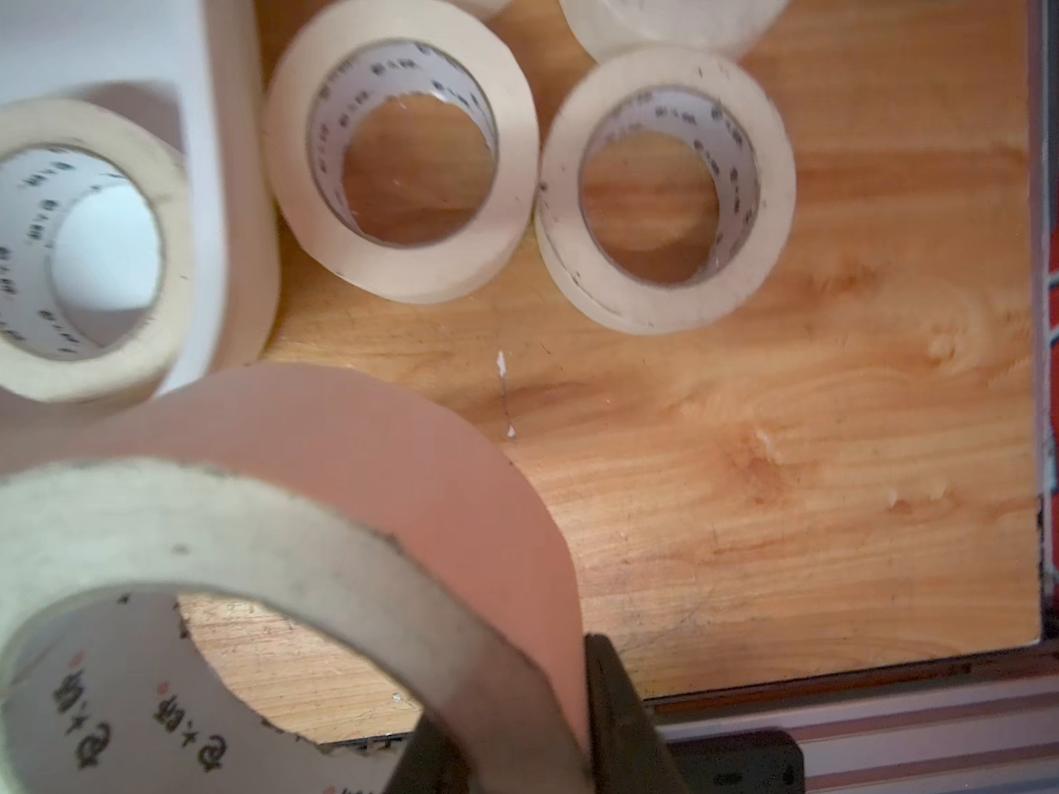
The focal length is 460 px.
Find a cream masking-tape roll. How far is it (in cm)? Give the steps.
Pixel: (377, 49)
Endpoints: (264, 149), (538, 149)
Span in pixels = 538 - 264 = 274 px
True span ≈ 11.5 cm
Distance = focal length * true span / span in pixels = 460 * 11.5 / 274 = 19.3 cm
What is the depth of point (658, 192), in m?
0.240
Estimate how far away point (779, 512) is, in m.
0.256
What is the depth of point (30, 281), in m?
0.213
